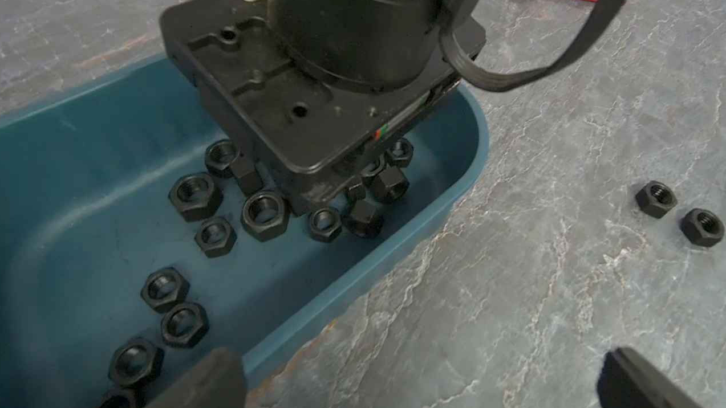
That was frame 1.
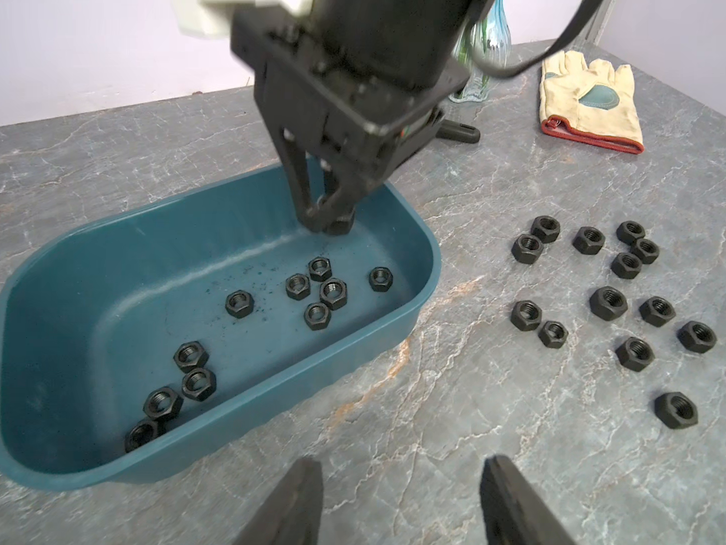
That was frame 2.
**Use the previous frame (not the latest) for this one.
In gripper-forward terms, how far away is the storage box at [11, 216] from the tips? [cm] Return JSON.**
{"result_cm": 9.6}

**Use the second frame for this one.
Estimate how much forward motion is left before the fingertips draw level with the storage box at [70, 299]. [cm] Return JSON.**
{"result_cm": 13.7}

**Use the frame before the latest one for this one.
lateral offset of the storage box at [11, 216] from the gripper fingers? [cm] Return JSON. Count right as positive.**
{"right_cm": -20.3}

